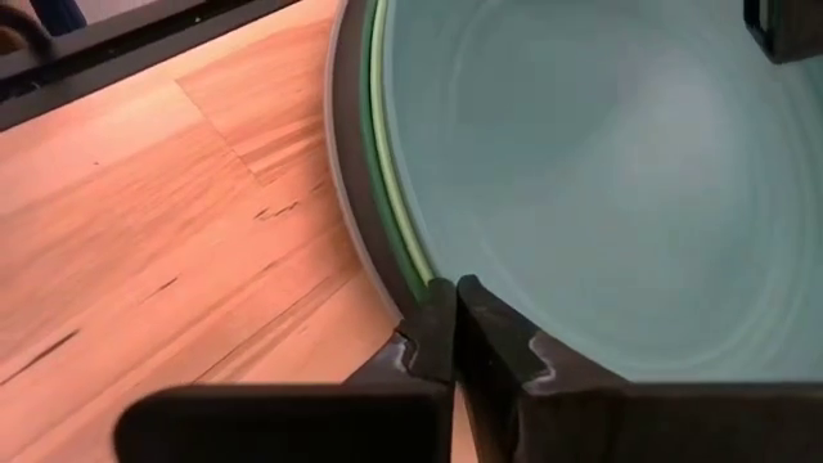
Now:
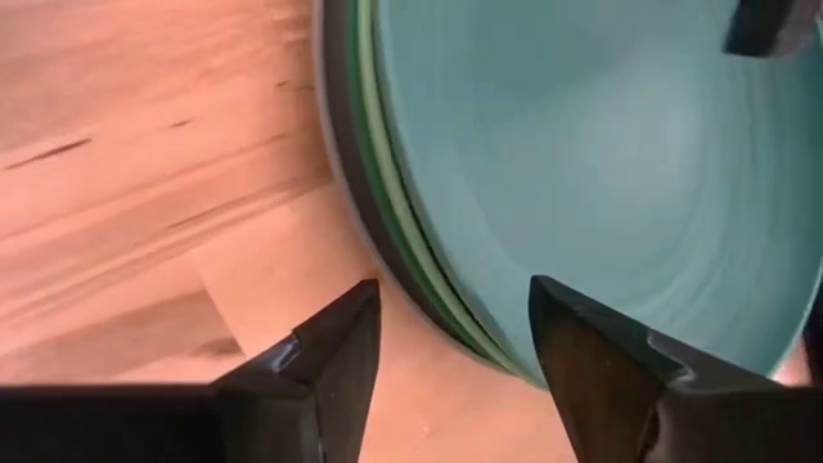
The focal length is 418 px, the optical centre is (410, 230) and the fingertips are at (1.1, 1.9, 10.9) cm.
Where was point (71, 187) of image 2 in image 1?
[65, 385]
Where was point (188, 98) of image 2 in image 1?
[171, 255]
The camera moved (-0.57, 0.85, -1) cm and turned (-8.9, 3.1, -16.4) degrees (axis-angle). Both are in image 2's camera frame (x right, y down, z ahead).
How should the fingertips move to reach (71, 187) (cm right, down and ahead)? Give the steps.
Same point in image 1: (65, 385)
Lens distortion: small
With the camera's turn undone = (65, 385) rotated by (8.9, -3.1, 16.4) degrees = (14, 214)
Parallax in x = 14 - 71 = -57 px
Pixels from centre = 14 - 410 = -396 px
Depth = (focal length × move right - pixels from centre × move ahead) / parallax = (418 × (-0.57) - (-396) × (-1)) / (-57) = (-238.26 - 396) / (-57) = -634.26 / (-57) = 11.1 cm
Right of the camera = (x - centre x) × depth / focal length = (71 - 410) × 11.1 / 418 = -9.0 cm
Down from the camera = (y - centre y) × depth / focal length = (187 - 230) × 11.1 / 418 = -1.1 cm
From the fingertips = (right, down, depth) - fingertips = (-9.0, -1.1, 11.1) - (1.1, 1.9, 10.9) = (-10.1, -3.0, 0.2) cm
Between the fingers? no
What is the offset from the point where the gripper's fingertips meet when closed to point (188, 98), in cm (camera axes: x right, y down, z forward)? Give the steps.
Same point in image 1: (171, 255)
Lens distortion: small
With the camera's turn undone = (171, 255) rotated by (8.9, -3.1, 16.4) degrees = (148, 115)
Parallax in x = 148 - 188 = -40 px
Pixels from centre = 148 - 410 = -262 px
Depth = (focal length × move right - pixels from centre × move ahead) / parallax = (418 × (-0.57) - (-262) × (-1)) / (-40) = (-238.26 - 262) / (-40) = -500.26 / (-40) = 12.5 cm
Right of the camera = (x - centre x) × depth / focal length = (188 - 410) × 12.5 / 418 = -6.6 cm
Down from the camera = (y - centre y) × depth / focal length = (98 - 230) × 12.5 / 418 = -3.9 cm
From the fingertips = (right, down, depth) - fingertips = (-6.6, -3.9, 12.5) - (1.1, 1.9, 10.9) = (-7.7, -5.8, 1.6) cm
Between the fingers? no
